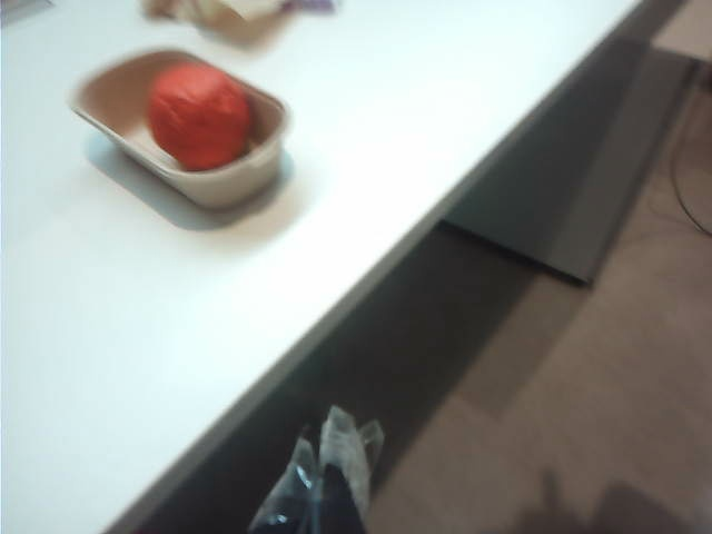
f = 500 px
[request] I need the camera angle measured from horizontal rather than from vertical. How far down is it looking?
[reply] About 52 deg
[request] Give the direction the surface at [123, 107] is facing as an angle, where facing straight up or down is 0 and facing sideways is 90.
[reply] About 71 deg
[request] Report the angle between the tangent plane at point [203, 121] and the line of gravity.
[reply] About 23 deg
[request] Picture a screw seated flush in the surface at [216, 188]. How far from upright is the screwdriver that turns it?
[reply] About 71 deg
